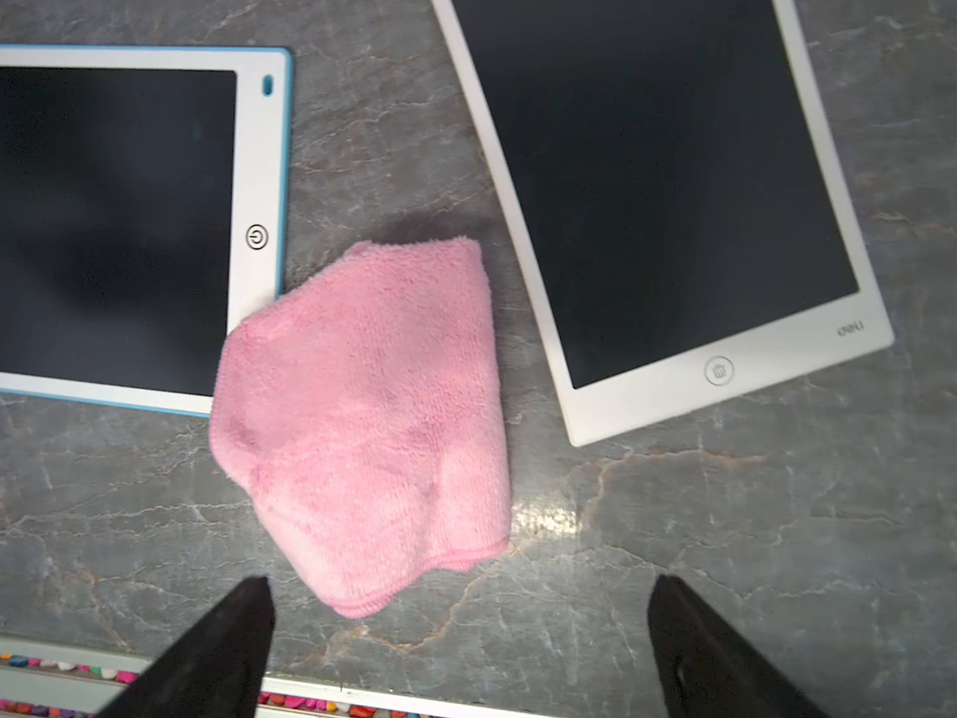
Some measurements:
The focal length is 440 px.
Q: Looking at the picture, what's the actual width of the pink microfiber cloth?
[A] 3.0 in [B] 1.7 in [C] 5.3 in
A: [C]
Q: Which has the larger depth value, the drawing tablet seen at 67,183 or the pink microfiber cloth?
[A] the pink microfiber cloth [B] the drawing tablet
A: [B]
